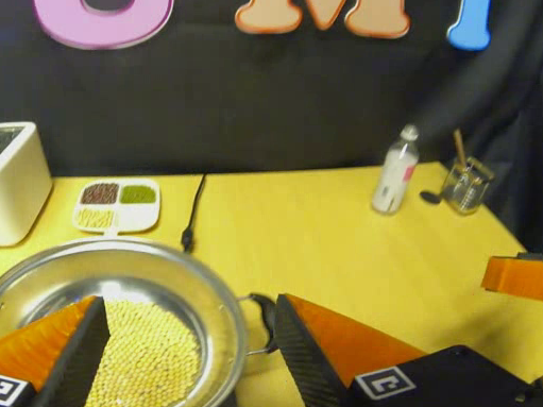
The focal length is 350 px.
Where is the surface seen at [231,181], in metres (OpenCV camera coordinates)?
(-0.081, -0.051, 0.681)

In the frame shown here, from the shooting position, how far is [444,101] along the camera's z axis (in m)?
0.668

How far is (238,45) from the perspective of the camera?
19.76 inches

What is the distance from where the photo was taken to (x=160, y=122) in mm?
587

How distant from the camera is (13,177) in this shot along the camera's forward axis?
41.5 centimetres

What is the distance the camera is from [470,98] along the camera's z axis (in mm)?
658

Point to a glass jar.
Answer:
(467, 183)

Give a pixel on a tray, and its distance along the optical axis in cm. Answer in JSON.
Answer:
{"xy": [116, 205], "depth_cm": 55.7}

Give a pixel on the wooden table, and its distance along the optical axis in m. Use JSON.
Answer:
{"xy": [355, 268], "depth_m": 0.520}

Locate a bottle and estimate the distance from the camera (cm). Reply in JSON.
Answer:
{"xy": [396, 169], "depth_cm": 57.0}

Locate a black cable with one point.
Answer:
[189, 227]

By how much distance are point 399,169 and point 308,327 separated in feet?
1.659

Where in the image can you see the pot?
[107, 348]

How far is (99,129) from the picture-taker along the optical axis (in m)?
0.570

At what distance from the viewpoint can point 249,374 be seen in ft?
1.162

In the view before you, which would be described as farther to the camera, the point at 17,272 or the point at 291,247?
the point at 291,247

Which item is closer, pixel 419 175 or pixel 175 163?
pixel 175 163

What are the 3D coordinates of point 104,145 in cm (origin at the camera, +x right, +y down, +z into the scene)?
(-32.6, -12.7, 59.9)

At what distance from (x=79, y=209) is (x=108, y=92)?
0.249 m

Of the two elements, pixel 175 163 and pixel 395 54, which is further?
pixel 175 163

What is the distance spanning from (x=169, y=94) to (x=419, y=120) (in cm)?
54.0

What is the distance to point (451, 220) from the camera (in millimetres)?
628

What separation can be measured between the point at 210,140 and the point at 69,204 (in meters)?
0.310
